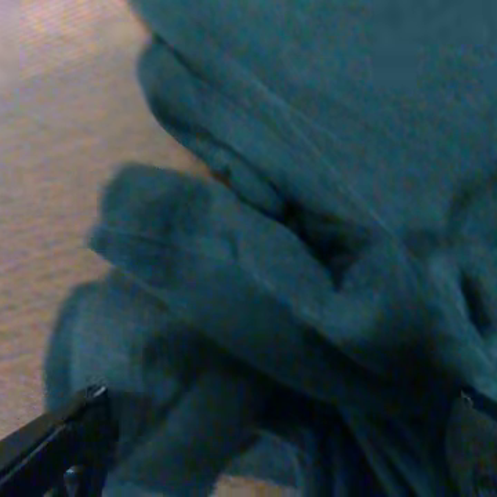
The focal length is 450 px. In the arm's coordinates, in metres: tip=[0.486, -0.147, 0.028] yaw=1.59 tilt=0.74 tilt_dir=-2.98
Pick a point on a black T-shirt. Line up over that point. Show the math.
Black T-shirt: at (395, 207)
Where the gripper would land: (290, 407)
Offset right in the picture ≈ 0.030 m
Offset up in the picture ≈ 0.054 m
Picture right, in the arm's axes = (cos(yaw), sin(yaw)) = (cos(1.59), sin(1.59)) = (-0.019, 1.000)
Picture up, in the arm's axes = (-sin(yaw), cos(yaw)) = (-1.000, -0.019)
Move = offset right × picture right + offset up × picture up = 0.030 × (-0.019, 1.000) + 0.054 × (-1.000, -0.019) = (-0.055, 0.029) m
Goal = tip + move = (0.486, -0.147) + (-0.055, 0.029) = (0.431, -0.118) m
Distance to move = √((-0.055)² + 0.029²) = 0.062 m
Lined up already (within 0.02 m)? 0.062 ≥ 0.02, so no
